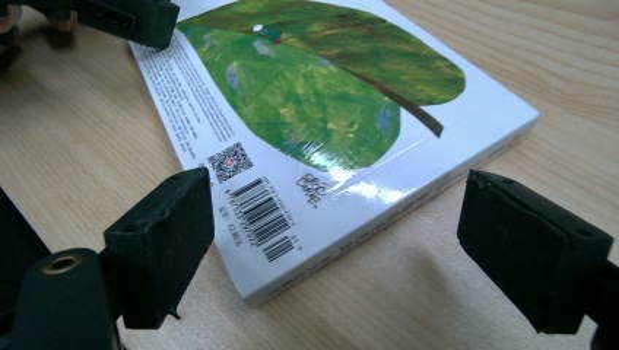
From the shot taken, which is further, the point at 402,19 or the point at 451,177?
the point at 402,19

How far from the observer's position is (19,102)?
171mm

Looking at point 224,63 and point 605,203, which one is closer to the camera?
point 605,203

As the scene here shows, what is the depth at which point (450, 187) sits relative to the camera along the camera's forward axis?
126mm

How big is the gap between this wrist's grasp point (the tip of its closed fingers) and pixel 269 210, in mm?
24

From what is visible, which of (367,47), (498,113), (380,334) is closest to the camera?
(380,334)

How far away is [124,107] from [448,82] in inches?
6.17

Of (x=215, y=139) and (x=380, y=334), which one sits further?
(x=215, y=139)

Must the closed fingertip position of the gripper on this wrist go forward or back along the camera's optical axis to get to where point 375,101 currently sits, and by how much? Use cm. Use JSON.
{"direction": "forward", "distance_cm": 1.9}

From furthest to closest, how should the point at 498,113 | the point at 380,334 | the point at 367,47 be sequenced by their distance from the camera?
the point at 367,47 > the point at 498,113 > the point at 380,334

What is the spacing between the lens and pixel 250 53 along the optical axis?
0.514 feet

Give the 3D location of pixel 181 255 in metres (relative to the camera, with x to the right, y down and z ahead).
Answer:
(-0.030, 0.019, 0.074)

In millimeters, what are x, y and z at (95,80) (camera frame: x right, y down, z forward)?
(-118, -52, 175)

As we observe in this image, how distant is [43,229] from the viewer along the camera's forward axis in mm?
131

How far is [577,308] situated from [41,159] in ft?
0.669

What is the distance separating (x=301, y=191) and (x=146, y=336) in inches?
2.84

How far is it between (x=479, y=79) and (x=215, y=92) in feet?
0.380

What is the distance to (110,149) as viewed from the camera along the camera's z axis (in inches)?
5.89

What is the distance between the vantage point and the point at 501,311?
10.3cm

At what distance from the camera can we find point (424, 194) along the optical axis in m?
0.118

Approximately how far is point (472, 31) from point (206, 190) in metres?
0.163

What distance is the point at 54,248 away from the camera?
0.416 feet

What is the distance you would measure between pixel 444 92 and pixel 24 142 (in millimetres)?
200

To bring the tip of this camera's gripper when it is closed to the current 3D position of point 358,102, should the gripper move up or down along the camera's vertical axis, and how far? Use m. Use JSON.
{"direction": "up", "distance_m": 0.036}

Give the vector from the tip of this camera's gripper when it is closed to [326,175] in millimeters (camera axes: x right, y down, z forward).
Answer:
(-2, -6, 5)

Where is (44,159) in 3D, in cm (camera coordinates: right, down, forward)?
(-12.6, -0.7, 15.0)

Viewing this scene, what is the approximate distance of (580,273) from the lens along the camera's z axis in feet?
0.200
